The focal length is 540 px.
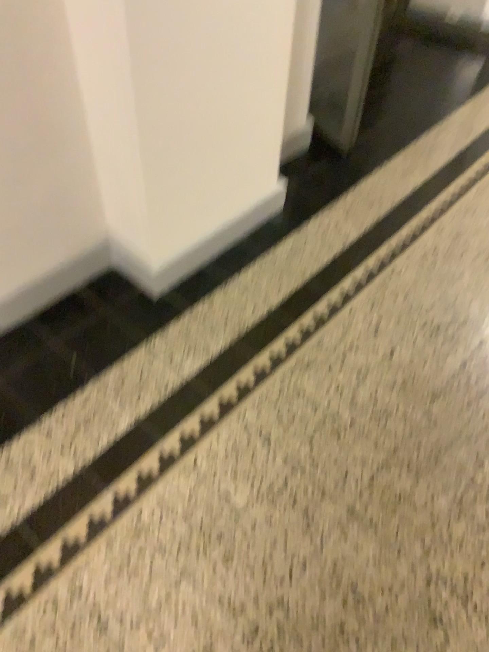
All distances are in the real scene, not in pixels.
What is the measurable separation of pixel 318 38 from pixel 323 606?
214 cm

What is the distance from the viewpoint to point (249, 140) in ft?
6.12

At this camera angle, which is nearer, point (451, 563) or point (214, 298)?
point (451, 563)

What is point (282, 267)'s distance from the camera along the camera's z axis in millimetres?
2133

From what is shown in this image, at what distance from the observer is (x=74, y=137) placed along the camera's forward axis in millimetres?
1591

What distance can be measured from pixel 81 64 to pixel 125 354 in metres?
0.85

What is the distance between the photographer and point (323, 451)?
154 cm

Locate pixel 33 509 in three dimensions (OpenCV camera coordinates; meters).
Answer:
(-0.54, 0.49, 1.39)

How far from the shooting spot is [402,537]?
1.35 m

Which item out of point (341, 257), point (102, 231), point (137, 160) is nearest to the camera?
point (137, 160)

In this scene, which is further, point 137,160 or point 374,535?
point 137,160

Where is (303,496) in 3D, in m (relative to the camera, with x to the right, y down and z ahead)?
(0.16, 0.47, 1.43)

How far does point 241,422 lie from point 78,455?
472 millimetres

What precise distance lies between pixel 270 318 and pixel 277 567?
0.86 m

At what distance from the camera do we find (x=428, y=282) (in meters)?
1.97

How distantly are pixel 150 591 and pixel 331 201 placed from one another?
59.0 inches

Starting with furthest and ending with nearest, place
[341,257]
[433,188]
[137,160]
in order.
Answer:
[433,188]
[341,257]
[137,160]

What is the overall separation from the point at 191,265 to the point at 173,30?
77cm

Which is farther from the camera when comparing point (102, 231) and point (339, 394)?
point (102, 231)

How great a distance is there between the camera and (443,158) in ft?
7.52

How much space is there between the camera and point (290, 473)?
1.48m

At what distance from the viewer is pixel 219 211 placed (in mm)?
1927

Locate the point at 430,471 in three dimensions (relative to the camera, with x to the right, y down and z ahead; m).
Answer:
(0.51, 0.42, 1.48)
